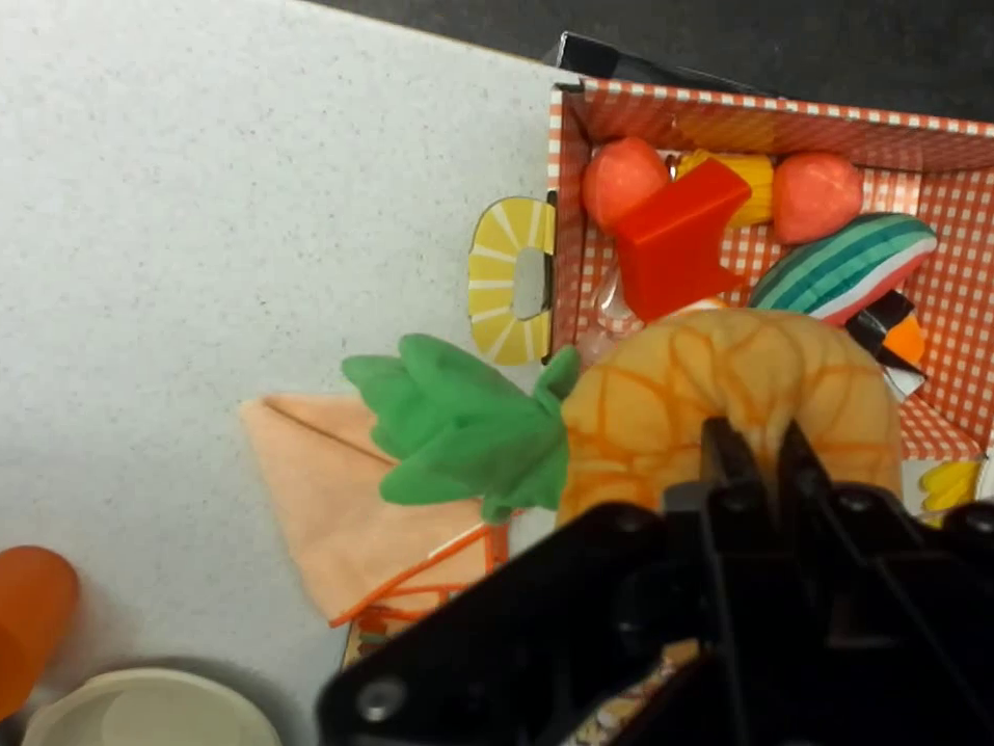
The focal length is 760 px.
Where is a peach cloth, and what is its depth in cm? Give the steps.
Position in the image: (368, 547)
Edges: (337, 396), (404, 586)
Size in the image = sqrt((404 - 337)**2 + (586 - 396)**2) = 201 px
Real size ~ 12.5 cm
Depth = focal length * real size / size in the image = 760 * 12.5 / 201 = 47.3 cm
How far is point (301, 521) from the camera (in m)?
0.457
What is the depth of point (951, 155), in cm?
41.0
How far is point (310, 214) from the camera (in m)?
0.427
